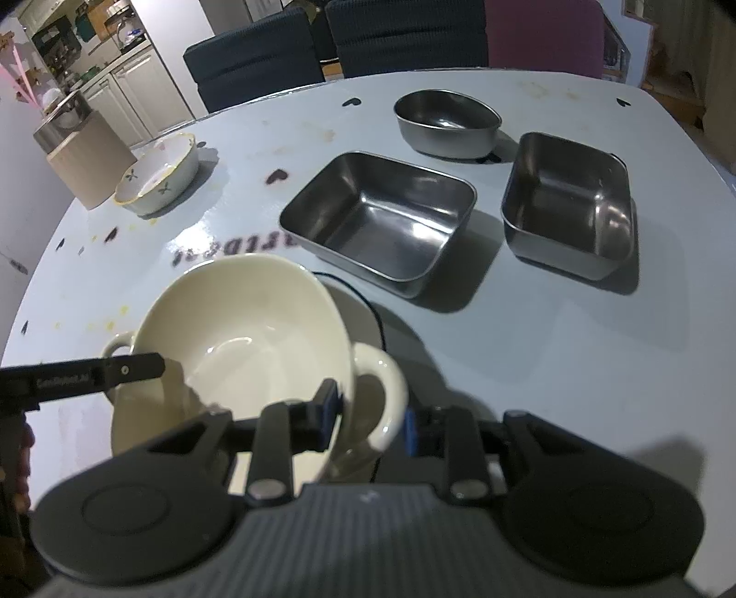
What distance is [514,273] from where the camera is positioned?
0.823ft

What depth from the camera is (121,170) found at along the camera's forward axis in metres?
0.46

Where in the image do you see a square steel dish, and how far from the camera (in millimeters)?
(571, 203), 271 millimeters

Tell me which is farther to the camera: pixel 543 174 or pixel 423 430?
pixel 543 174

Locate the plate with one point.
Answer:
[368, 304]

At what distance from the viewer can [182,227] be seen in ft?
1.21

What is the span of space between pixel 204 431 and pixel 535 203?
0.31 meters

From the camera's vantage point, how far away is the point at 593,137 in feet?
1.02

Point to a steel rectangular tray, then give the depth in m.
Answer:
(382, 221), 0.300 m

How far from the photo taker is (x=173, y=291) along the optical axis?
0.650 feet

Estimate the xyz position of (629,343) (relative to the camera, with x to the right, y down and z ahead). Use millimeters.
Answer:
(196, 22, 206)

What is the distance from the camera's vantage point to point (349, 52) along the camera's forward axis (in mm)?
661

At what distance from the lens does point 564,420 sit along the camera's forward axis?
0.640 feet

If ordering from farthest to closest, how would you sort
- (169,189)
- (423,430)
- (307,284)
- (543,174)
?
(169,189) → (543,174) → (307,284) → (423,430)

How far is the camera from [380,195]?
0.30 meters

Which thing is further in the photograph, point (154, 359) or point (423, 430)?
point (154, 359)

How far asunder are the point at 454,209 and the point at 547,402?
168mm

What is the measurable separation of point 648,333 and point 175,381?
35.2 cm

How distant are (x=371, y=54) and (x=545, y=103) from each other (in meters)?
0.53

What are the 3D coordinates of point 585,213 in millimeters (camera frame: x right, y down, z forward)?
(199, -94, 264)

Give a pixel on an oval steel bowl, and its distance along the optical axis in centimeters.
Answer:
(446, 120), 34.1 centimeters
